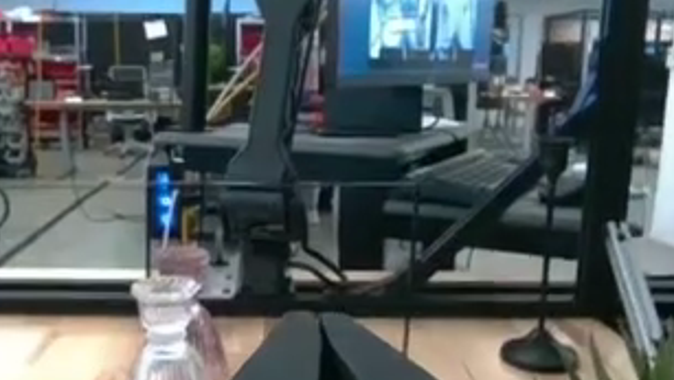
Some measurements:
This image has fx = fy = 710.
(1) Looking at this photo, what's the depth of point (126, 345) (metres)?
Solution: 0.654
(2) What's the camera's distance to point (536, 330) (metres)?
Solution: 0.703
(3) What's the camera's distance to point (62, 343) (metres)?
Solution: 0.652
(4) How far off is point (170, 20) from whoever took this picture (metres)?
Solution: 4.267
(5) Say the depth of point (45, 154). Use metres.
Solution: 4.304
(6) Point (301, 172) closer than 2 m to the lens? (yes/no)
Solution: Yes.
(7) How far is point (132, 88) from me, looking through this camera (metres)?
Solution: 4.256
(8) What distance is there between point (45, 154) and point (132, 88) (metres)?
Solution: 0.710
